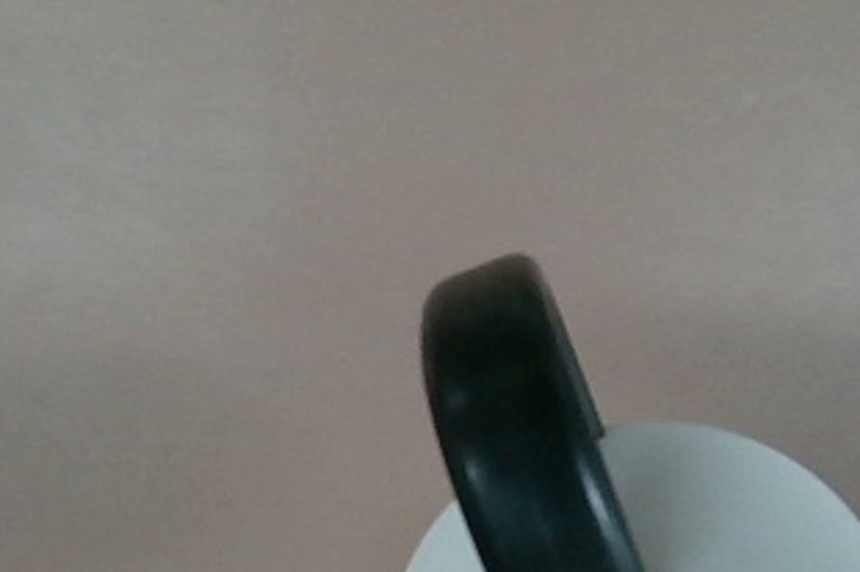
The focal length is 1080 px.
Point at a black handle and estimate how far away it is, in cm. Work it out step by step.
Position in the image: (518, 426)
Endpoints: (453, 476), (602, 426)
Size in pixels = sqrt((602 - 453)^2 + (476 - 426)^2) = 157 px
True size ≈ 1.7 cm
Depth = focal length * true size / size in pixels = 1080 * 1.7 / 157 = 11.7 cm
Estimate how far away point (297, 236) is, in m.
0.42
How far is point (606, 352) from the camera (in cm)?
43.7
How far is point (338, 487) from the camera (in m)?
0.44
